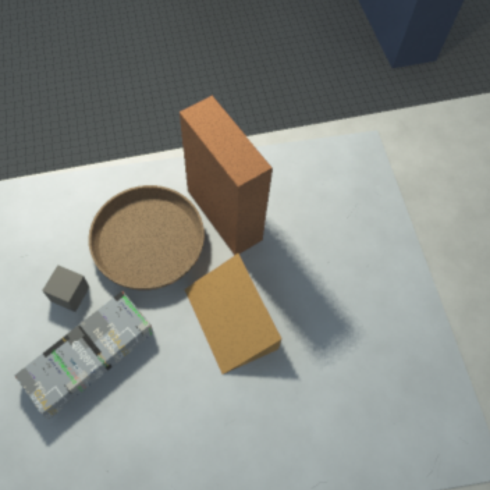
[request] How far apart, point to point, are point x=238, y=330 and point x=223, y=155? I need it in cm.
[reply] 19.7 cm
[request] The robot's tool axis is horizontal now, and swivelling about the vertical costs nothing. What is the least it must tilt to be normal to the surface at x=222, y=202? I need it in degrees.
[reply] 0°
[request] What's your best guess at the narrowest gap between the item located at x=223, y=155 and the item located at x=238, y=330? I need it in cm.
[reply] 1.4 cm
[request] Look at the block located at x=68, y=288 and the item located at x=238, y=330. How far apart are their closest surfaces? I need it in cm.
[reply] 11.3 cm
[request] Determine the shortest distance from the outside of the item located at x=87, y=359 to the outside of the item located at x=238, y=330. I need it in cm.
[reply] 5.2 cm
